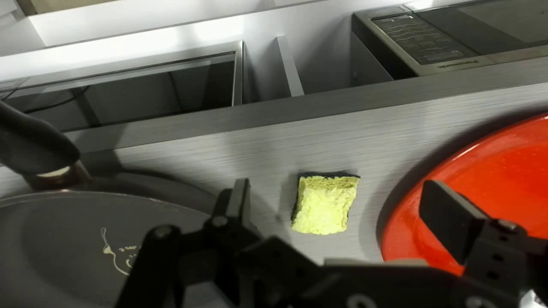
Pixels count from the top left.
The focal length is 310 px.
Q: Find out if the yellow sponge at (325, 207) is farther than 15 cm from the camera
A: Yep
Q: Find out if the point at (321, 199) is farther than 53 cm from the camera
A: Nope
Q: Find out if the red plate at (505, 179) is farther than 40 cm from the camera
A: Nope
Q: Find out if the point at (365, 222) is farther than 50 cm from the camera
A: Nope
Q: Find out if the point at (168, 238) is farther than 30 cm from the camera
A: Nope
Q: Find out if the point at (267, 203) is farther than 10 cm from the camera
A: Yep
